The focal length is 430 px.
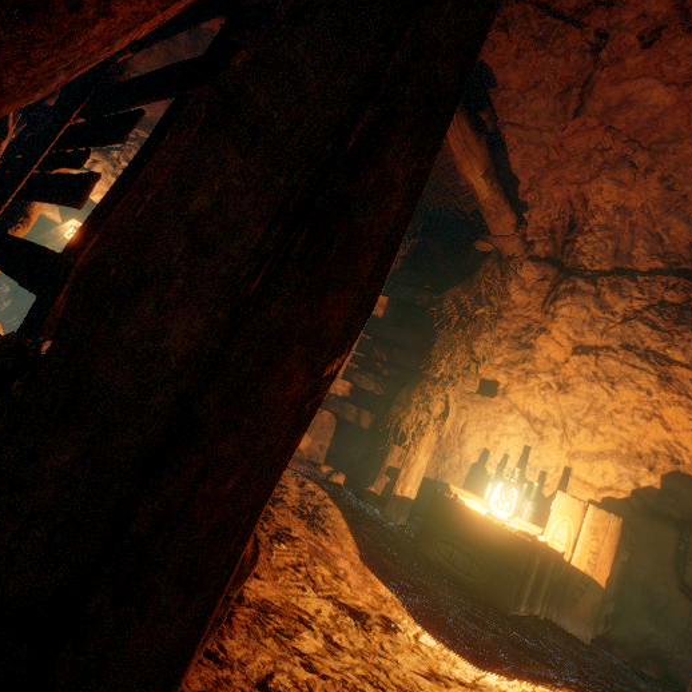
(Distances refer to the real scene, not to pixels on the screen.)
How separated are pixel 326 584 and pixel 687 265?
5112 millimetres

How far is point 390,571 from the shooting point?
3.46 metres

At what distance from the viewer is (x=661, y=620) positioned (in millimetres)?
3929

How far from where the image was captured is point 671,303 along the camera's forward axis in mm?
4683

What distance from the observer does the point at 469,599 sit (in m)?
3.71

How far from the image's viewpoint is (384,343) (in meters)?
6.59

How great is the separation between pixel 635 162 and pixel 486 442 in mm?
3651

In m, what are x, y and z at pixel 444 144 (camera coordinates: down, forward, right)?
(-2.01, 4.09, 0.99)

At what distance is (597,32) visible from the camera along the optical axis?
10.7ft

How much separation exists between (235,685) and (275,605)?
799 mm

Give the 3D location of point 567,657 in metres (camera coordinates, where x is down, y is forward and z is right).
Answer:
(2.36, 3.33, 1.69)

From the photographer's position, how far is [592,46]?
339 cm

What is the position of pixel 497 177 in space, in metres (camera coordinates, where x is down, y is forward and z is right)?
(-1.88, 4.53, 1.69)

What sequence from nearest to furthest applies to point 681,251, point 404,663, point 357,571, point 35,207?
1. point 404,663
2. point 357,571
3. point 35,207
4. point 681,251

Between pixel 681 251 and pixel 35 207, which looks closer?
pixel 35 207

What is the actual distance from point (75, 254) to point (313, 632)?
85.8 inches

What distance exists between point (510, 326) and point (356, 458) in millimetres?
2968

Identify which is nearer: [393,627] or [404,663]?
[404,663]

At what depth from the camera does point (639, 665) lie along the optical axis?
12.0 feet

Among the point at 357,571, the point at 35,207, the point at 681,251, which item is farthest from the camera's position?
the point at 681,251

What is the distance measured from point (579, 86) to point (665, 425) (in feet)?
11.7

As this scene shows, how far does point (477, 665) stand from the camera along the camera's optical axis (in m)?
2.48

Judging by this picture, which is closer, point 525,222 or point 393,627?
point 393,627
